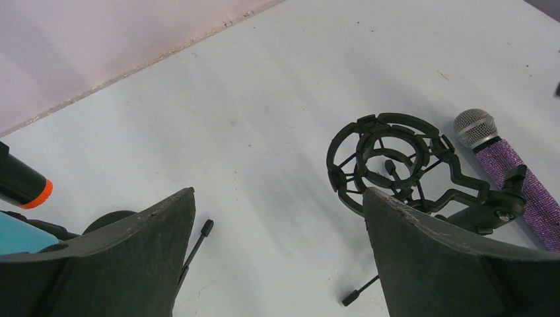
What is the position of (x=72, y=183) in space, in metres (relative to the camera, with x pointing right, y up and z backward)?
(-0.319, -0.038, -0.428)

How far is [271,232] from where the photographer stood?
1.243 ft

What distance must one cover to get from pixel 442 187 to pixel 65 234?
451 mm

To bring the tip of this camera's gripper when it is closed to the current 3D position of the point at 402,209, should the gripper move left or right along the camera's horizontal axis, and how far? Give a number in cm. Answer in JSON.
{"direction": "right", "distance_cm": 4.7}

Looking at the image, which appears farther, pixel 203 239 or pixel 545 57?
pixel 545 57

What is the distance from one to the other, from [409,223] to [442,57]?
49.3 cm

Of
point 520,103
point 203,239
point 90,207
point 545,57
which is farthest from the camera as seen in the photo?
point 545,57

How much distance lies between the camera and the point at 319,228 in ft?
1.24

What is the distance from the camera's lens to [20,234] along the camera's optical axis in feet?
0.57

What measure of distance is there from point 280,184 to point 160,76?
11.83 inches

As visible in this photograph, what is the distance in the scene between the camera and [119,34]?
47.4 centimetres

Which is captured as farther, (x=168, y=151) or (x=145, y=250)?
(x=168, y=151)

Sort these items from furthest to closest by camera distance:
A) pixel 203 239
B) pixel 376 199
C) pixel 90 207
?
1. pixel 90 207
2. pixel 203 239
3. pixel 376 199

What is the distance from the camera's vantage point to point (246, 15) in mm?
577

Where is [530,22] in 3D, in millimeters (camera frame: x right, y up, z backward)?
(443, 243, -503)

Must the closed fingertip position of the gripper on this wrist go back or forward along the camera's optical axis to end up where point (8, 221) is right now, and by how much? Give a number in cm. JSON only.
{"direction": "forward", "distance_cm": 2.0}

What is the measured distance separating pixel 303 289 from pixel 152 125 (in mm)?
342

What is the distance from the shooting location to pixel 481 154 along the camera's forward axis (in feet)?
1.24

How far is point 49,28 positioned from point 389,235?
53.7cm

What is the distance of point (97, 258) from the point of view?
0.07 metres

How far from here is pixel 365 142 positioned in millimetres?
221

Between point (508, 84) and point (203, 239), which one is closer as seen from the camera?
point (203, 239)

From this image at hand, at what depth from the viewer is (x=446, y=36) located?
1.649 ft

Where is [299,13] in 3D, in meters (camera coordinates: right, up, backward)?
(0.034, 0.283, -0.551)

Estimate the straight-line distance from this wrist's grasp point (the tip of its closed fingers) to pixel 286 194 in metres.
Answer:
0.25

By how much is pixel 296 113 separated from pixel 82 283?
409 mm

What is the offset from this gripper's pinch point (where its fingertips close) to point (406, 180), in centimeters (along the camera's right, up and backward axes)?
(9.1, 0.3, -5.5)
